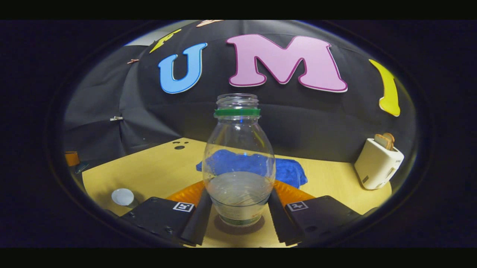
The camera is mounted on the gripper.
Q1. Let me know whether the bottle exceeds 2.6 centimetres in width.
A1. yes

